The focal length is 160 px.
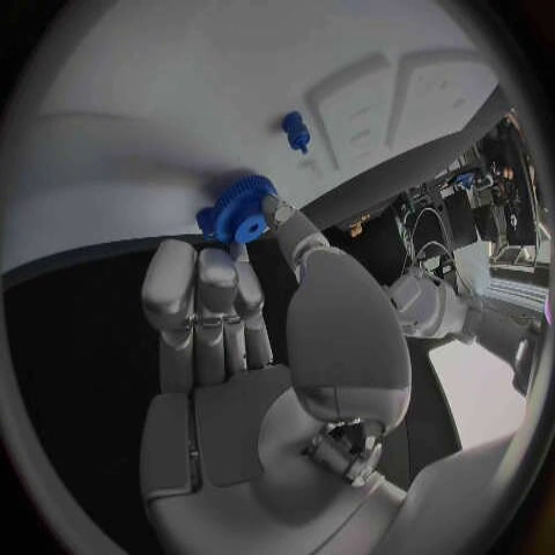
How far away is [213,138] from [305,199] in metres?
0.174

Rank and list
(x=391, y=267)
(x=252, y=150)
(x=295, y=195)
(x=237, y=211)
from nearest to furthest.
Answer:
1. (x=252, y=150)
2. (x=237, y=211)
3. (x=295, y=195)
4. (x=391, y=267)

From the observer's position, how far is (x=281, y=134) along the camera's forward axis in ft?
0.291

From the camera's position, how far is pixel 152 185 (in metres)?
0.076

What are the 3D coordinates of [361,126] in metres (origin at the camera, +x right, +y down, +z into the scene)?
(0.069, -0.095, 0.089)

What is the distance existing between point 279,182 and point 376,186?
28.5 centimetres

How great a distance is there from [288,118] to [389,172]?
278 millimetres

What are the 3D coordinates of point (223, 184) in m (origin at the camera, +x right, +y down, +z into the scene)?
(-0.040, -0.061, 0.116)

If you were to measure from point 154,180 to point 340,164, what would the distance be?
0.170 metres

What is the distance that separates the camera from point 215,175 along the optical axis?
0.101 m

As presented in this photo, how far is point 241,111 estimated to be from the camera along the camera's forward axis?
63mm

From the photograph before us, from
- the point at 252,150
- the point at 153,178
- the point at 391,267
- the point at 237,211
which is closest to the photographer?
the point at 153,178

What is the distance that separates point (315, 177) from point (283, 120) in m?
0.098

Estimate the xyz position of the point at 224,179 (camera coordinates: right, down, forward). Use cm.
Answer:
(-3.8, -6.2, 11.1)

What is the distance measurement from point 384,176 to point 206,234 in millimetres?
330

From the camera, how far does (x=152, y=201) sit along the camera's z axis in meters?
0.088

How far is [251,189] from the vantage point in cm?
11.5

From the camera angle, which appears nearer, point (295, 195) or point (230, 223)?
point (230, 223)

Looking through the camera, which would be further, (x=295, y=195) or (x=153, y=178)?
(x=295, y=195)

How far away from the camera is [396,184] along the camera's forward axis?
31.2 centimetres

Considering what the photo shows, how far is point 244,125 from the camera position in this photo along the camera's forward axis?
72 millimetres

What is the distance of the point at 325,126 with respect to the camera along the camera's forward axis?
0.083 metres

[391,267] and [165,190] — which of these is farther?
[391,267]
